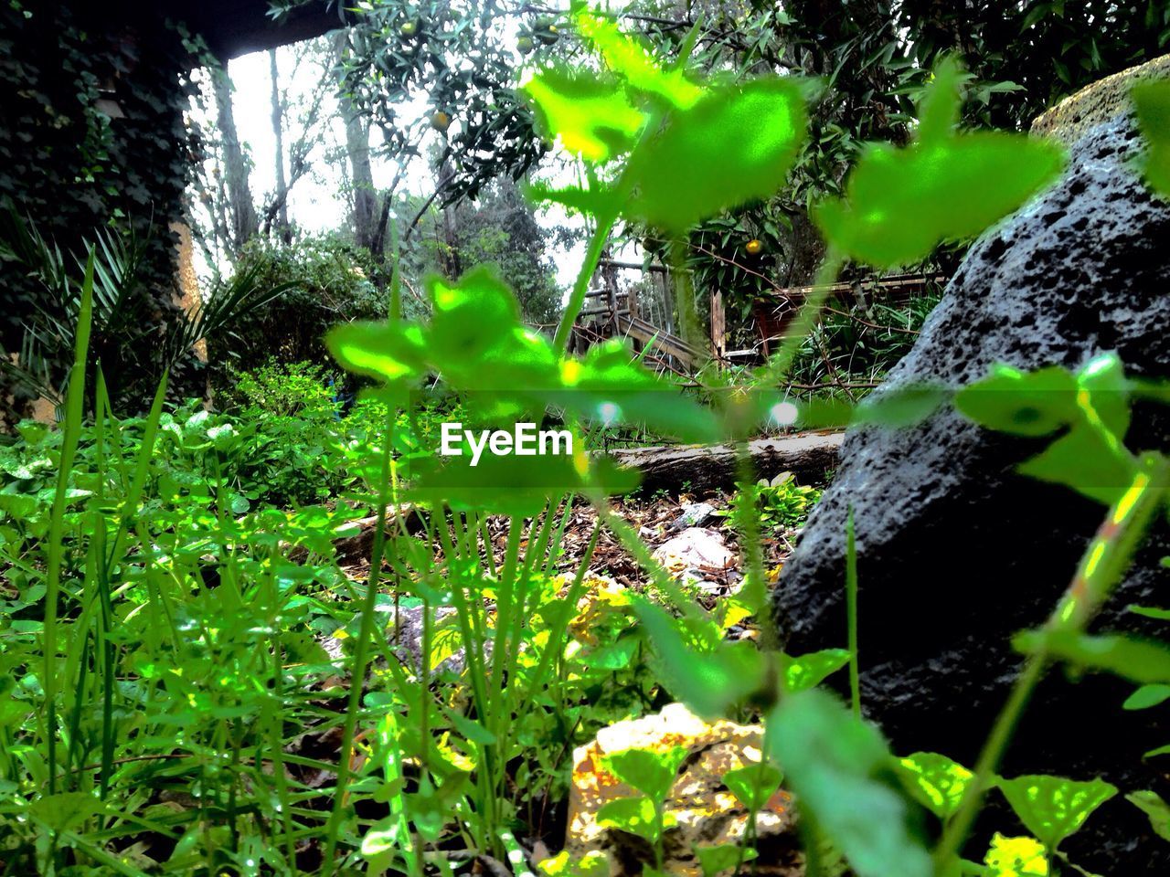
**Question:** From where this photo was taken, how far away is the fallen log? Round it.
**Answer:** 198 centimetres

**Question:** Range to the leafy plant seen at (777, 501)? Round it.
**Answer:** 162 centimetres

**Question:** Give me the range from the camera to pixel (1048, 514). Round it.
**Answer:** 58 centimetres

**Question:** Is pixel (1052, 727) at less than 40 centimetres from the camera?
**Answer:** no

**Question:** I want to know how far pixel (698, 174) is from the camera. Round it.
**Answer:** 22 centimetres

